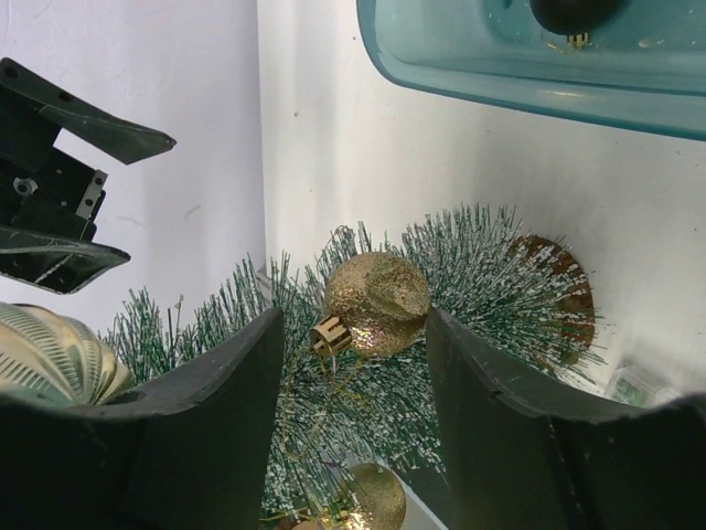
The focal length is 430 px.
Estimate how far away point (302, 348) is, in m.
0.185
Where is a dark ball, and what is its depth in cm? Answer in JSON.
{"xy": [563, 17], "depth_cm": 21.9}
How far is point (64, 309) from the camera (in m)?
0.679
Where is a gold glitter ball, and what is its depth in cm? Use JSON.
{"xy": [378, 295], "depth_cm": 14.5}
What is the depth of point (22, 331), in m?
0.105
